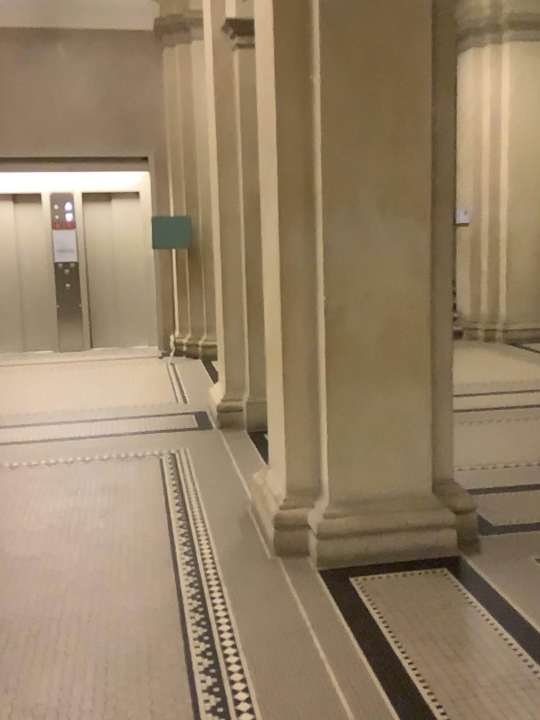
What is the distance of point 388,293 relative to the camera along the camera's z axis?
3.86 metres

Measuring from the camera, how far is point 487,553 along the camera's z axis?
3979 mm

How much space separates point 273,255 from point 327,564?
5.01ft

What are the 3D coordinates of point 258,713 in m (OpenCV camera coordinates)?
(-0.04, 1.18, 2.75)

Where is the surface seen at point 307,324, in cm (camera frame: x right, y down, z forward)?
(19, -18, 393)

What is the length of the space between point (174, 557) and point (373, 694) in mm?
1473

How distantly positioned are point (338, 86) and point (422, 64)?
0.41 meters

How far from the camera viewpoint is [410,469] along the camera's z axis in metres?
4.05

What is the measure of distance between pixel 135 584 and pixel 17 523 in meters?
1.12

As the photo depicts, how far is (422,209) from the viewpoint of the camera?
382 centimetres

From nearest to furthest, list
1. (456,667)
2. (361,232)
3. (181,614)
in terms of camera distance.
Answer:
(456,667)
(181,614)
(361,232)

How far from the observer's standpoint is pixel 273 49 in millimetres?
3845

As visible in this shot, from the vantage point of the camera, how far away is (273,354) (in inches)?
162

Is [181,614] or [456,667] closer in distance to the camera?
[456,667]

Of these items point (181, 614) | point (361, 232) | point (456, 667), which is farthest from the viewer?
point (361, 232)

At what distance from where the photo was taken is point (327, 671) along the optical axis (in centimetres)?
299

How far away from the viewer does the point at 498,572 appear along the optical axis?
377 centimetres

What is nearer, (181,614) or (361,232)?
(181,614)

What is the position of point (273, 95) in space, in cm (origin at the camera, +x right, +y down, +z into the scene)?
(2, -130, 387)

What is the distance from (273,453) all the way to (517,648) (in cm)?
155

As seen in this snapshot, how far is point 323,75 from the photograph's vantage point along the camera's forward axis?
3659 millimetres

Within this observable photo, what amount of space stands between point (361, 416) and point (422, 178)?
1.18m
